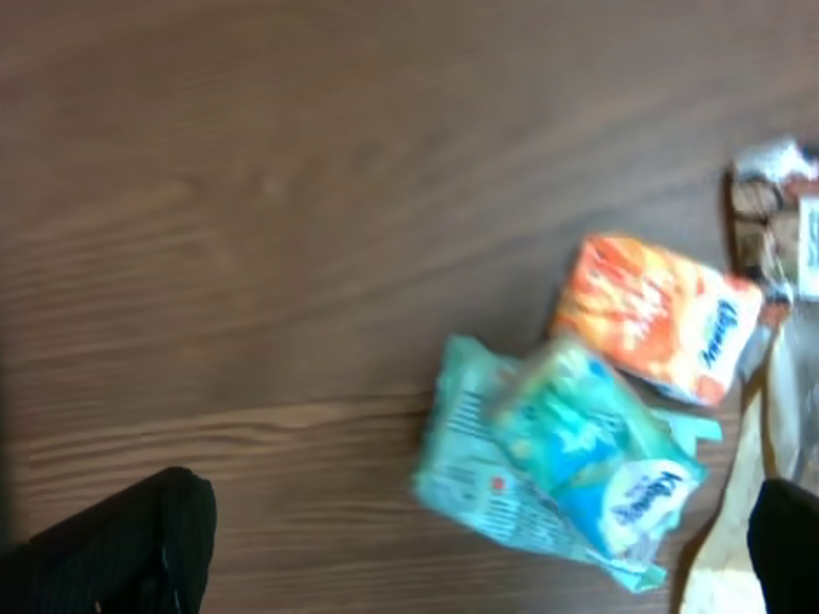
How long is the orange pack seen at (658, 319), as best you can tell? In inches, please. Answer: close to 3.0 inches
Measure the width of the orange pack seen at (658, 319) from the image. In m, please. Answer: Roughly 0.053 metres.
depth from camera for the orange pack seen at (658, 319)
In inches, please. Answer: 9.2 inches from the camera.
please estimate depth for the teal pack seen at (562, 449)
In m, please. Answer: Estimated at 0.210 metres.
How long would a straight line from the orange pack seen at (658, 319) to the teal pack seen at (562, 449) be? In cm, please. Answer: Around 6.9 centimetres.
